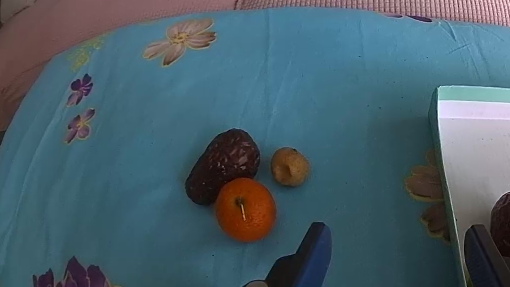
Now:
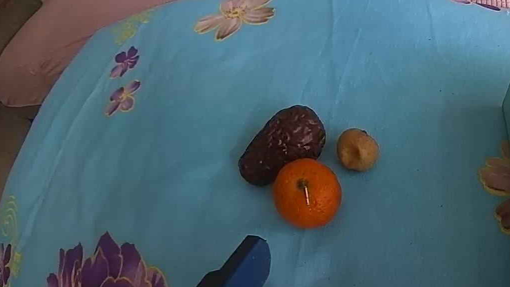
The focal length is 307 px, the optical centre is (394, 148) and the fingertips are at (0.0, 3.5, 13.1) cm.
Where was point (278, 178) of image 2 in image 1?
[219, 197]
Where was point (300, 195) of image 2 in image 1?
[238, 212]
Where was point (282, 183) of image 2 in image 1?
[222, 201]
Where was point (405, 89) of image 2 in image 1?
[334, 107]
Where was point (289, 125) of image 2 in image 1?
[226, 148]
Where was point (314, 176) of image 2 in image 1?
[249, 194]
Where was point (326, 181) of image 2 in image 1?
[260, 197]
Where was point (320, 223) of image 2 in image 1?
[258, 237]
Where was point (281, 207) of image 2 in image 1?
[223, 223]
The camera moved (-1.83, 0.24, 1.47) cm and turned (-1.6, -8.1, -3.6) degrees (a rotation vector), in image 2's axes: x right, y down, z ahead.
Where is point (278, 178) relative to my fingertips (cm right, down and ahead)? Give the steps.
In image 1: (219, 197)
Lens distortion: too large to triangulate
Depth ~ 14.8 cm
Right of the camera ~ -5.9 cm
Down from the camera ~ 1.5 cm
From the fingertips = (right, down, depth) - fingertips = (-5.9, 1.5, 14.8) - (0.0, 3.5, 13.1) = (-5.9, -2.0, 1.7) cm
Between the fingers? no
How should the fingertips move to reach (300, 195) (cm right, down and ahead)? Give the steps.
In image 1: (238, 212)
Lens distortion: too large to triangulate
Depth ~ 14.2 cm
Right of the camera ~ -4.5 cm
Down from the camera ~ 2.2 cm
From the fingertips = (right, down, depth) - fingertips = (-4.5, 2.2, 14.2) - (0.0, 3.5, 13.1) = (-4.5, -1.3, 1.1) cm
Between the fingers? maybe
